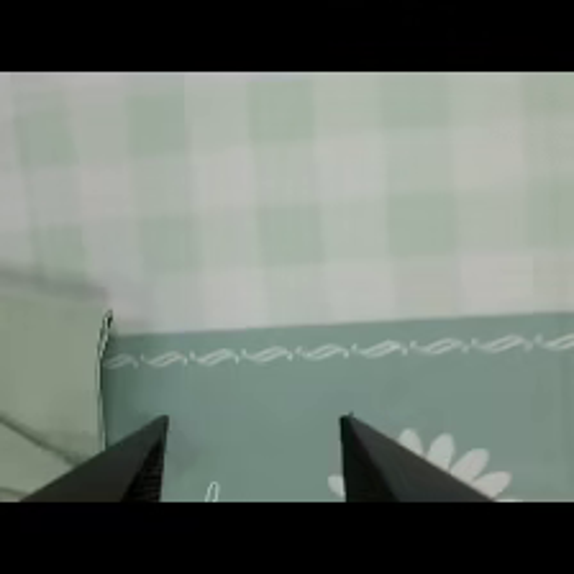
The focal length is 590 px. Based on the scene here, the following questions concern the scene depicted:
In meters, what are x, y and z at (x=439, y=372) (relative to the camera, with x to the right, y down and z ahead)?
(0.118, 0.033, 0.364)

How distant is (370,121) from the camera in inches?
14.06

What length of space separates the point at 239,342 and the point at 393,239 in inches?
4.63

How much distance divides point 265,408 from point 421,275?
0.431ft

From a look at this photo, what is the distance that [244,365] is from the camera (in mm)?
388

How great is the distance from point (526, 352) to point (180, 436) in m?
0.227

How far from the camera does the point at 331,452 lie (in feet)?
1.253

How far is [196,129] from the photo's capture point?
378 millimetres

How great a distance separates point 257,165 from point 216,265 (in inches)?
2.71

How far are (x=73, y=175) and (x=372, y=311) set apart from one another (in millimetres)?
218

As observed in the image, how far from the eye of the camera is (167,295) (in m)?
0.393

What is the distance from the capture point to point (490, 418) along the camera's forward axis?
361mm

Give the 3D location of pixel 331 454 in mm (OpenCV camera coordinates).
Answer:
(54, 88, 382)

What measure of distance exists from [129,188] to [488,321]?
0.243 metres

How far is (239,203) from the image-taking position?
0.377 meters

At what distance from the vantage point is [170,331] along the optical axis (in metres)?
0.396

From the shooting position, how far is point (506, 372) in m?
0.357

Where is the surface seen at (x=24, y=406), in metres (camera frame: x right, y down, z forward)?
(-0.161, 0.062, 0.421)
